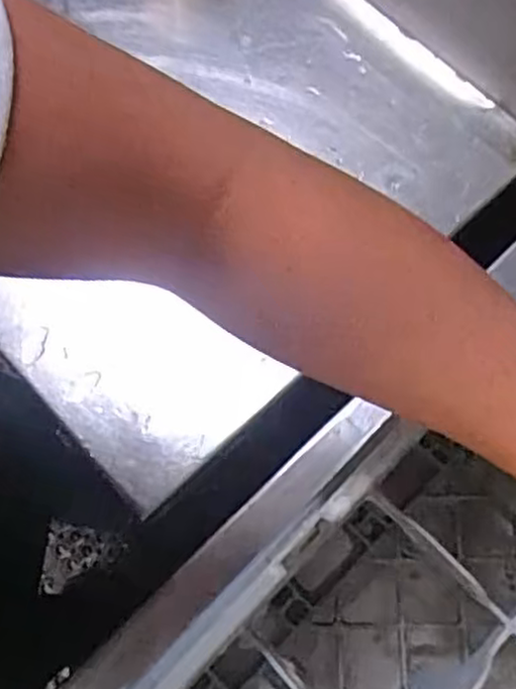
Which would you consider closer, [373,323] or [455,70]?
[373,323]

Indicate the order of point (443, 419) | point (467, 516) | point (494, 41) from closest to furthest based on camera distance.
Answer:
point (443, 419), point (467, 516), point (494, 41)

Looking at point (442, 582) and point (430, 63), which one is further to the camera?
point (430, 63)

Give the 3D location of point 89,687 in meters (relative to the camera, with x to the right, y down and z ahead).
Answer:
(-0.104, 0.211, 0.451)

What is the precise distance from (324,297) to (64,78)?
4.37 inches

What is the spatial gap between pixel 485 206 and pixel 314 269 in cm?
33.3

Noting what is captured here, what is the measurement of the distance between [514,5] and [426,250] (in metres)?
0.319

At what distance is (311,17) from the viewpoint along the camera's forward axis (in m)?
0.580

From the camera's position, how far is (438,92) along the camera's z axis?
0.559 m

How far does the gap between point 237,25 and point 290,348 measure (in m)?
0.404

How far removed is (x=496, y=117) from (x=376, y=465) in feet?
1.126

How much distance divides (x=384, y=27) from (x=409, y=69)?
0.043 m

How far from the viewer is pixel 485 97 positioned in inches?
21.95

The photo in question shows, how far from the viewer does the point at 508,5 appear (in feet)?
1.610

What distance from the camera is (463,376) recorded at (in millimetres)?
265

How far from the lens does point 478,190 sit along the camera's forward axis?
536 millimetres

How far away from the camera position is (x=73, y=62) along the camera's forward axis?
214 mm

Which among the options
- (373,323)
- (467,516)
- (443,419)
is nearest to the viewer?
(373,323)

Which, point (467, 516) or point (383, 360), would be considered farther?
point (467, 516)

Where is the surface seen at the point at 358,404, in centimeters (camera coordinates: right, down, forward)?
(6.6, 3.9, 47.4)

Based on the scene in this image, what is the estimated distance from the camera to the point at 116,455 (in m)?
0.489

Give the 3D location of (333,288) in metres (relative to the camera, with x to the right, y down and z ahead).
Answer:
(0.026, -0.020, 0.252)

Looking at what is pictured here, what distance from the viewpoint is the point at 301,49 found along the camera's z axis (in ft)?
1.872
